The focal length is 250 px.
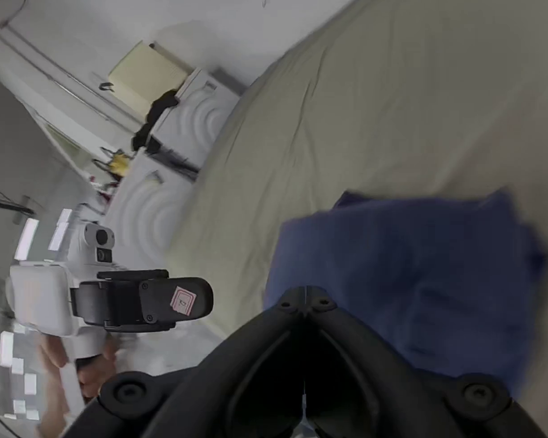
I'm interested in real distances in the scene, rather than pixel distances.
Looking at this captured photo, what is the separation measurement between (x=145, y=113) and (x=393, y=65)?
1696mm

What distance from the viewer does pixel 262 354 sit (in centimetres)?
7.1

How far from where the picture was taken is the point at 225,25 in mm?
1133

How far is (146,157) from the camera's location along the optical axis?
3.923 feet

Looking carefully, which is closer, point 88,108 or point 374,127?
point 374,127

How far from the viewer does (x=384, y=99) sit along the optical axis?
0.28 m

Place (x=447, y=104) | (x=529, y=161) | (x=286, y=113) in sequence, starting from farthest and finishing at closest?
(x=286, y=113)
(x=447, y=104)
(x=529, y=161)

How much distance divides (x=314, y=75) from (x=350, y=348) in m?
0.59

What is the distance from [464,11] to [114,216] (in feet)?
4.60

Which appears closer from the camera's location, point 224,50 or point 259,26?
point 259,26

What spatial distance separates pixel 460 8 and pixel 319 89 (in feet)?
1.03

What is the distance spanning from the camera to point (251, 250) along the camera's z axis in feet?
1.34

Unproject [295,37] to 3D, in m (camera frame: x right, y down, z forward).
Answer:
(0.089, -0.920, 1.068)

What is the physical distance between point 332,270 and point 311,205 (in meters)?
0.14

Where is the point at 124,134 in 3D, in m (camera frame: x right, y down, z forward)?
(-1.329, -0.682, 1.907)

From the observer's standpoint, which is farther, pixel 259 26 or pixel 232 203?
pixel 259 26

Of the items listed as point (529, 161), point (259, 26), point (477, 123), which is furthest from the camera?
point (259, 26)

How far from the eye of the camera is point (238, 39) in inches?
47.36

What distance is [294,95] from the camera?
1.905 ft

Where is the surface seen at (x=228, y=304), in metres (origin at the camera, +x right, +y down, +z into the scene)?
(-0.074, 0.138, 0.398)

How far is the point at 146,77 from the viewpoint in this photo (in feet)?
4.49

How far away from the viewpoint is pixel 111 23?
129.0 centimetres

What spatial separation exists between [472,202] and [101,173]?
1.57 meters
